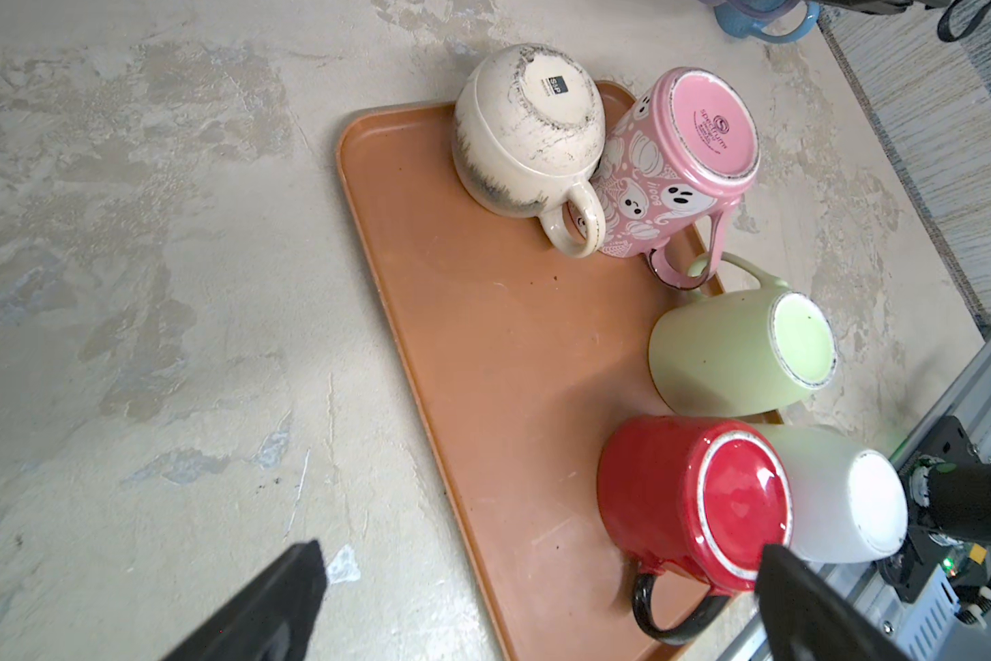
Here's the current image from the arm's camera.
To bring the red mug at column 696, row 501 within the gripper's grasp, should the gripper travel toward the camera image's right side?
yes
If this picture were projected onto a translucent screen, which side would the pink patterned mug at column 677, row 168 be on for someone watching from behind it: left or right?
left
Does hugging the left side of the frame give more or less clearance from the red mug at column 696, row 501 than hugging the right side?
more
